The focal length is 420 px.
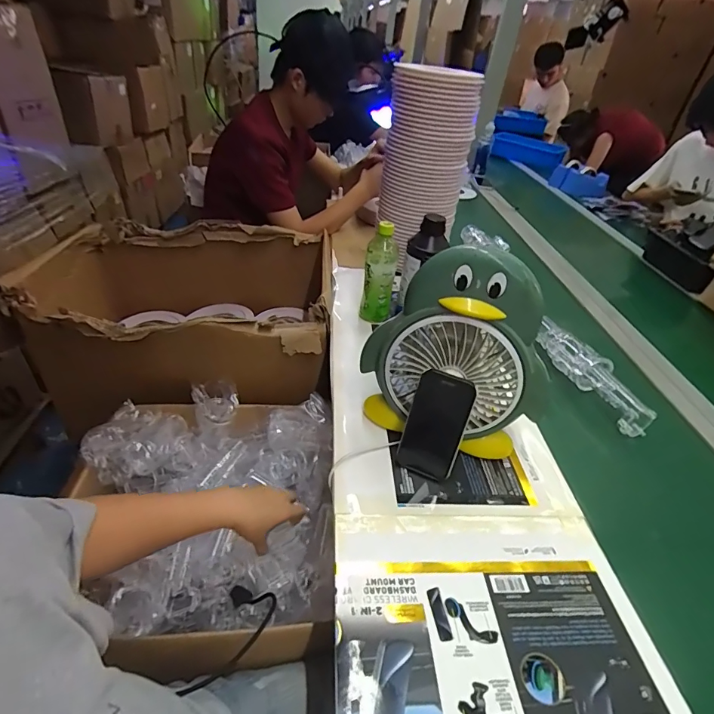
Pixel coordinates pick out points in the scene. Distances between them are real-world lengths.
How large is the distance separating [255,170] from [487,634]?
1.28 metres

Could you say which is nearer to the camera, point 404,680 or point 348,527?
point 404,680

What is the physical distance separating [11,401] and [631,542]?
1.72 metres

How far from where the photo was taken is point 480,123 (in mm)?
1800

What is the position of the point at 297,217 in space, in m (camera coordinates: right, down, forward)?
(-0.177, -0.417, 1.271)

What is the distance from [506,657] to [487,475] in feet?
0.75

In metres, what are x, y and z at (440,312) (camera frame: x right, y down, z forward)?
(0.109, -0.058, 0.553)

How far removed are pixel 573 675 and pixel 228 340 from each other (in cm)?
71.0

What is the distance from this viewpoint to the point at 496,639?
1.453 ft

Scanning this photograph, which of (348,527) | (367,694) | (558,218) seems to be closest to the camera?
(367,694)

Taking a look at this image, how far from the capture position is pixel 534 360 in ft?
1.87

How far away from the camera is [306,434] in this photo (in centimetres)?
79.6

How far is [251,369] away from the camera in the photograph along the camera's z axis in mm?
890

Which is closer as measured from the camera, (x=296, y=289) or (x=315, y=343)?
(x=315, y=343)

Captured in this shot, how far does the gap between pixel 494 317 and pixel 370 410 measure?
0.25 metres

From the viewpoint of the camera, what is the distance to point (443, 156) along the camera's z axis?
0.99 meters

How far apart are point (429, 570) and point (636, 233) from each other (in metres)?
1.73

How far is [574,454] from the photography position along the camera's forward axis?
870 millimetres

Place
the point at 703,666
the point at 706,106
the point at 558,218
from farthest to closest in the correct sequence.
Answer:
the point at 558,218
the point at 706,106
the point at 703,666

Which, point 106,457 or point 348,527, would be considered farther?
point 106,457

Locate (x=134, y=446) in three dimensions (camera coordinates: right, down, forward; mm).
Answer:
(-379, 153, 725)

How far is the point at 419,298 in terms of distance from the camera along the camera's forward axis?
0.56m

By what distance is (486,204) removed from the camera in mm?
1658
